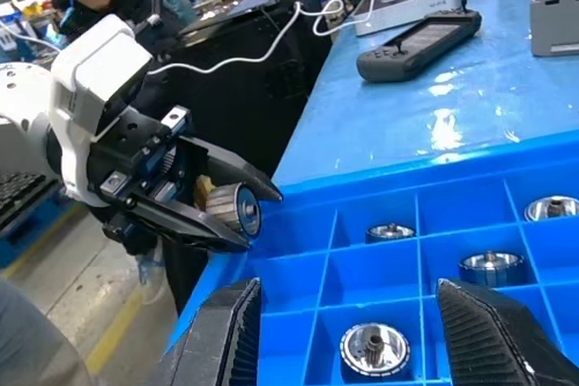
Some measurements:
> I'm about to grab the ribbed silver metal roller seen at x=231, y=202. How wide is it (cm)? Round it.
4 cm
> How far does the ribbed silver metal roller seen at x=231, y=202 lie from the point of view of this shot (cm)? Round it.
25 cm
